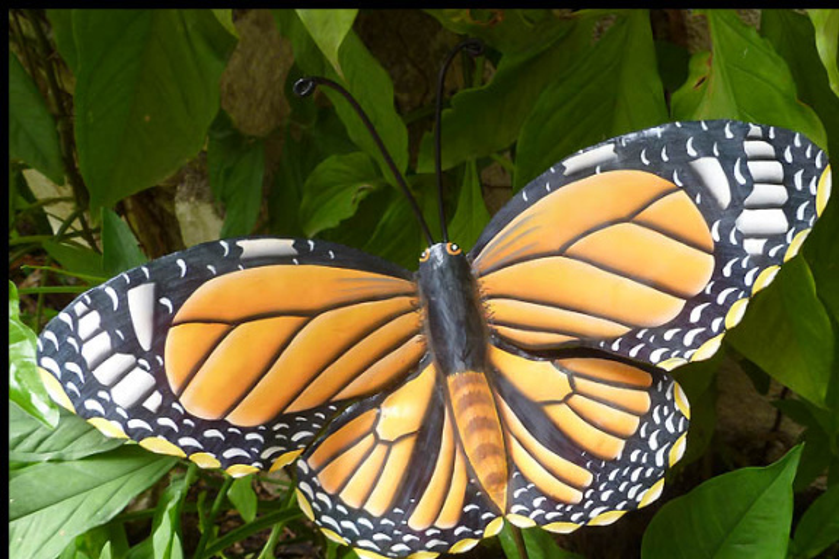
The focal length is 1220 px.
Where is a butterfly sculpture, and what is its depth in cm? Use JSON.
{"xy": [458, 341], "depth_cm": 48.9}
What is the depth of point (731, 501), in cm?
52.0
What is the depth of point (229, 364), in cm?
47.3
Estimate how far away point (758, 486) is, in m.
0.514
